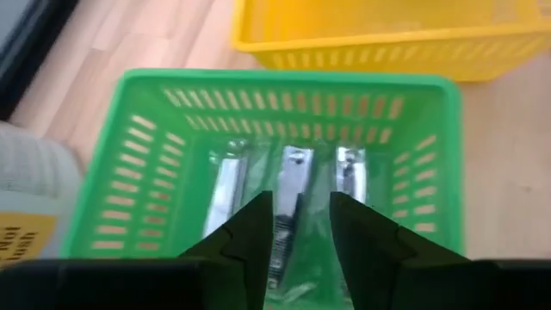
**am i left of the green bin at pixel (138, 172)
Return a boolean.**
False

**What distance separates the green bin at pixel (138, 172) from the camera? Reply in plain English.**
The green bin at pixel (138, 172) sits 142 mm from the camera.

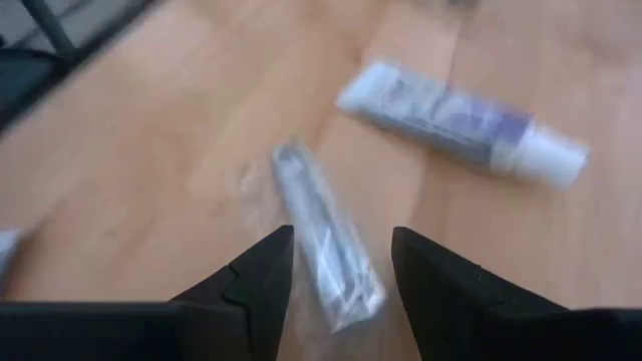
**am i left of the toothpaste tube at pixel (461, 126)
Return a boolean.**
True

**What distance separates the toothpaste tube at pixel (461, 126) from the camera? Reply in plain English.**
The toothpaste tube at pixel (461, 126) sits 130 mm from the camera.

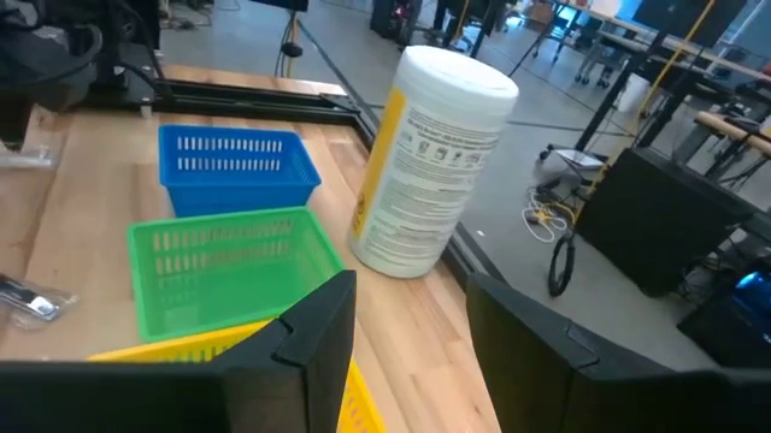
**am i left of the canister at pixel (433, 162)
Return a boolean.**
True

**What distance separates the canister at pixel (433, 162) from the camera? Reply in plain English.**
The canister at pixel (433, 162) sits 333 mm from the camera.

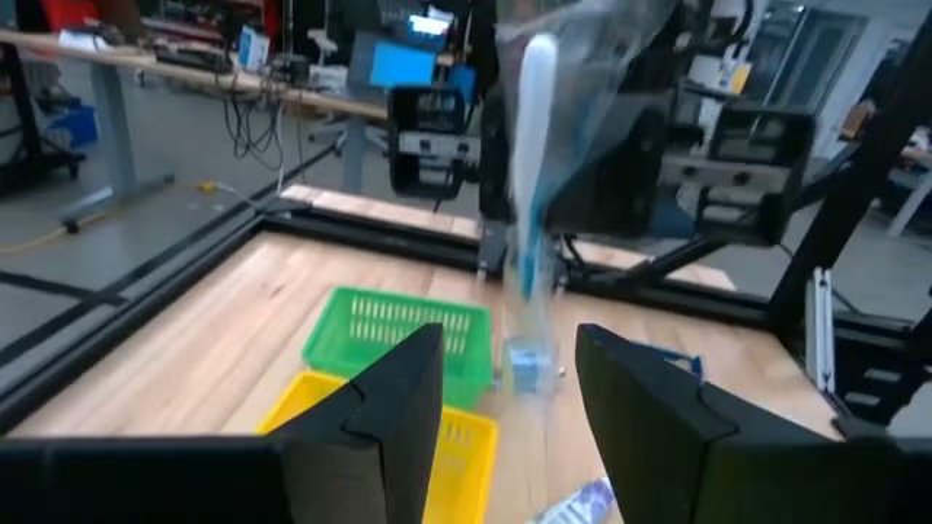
**What distance separates the toothbrush at pixel (532, 205) from the camera? Reply in plain English.**
The toothbrush at pixel (532, 205) sits 149 mm from the camera.

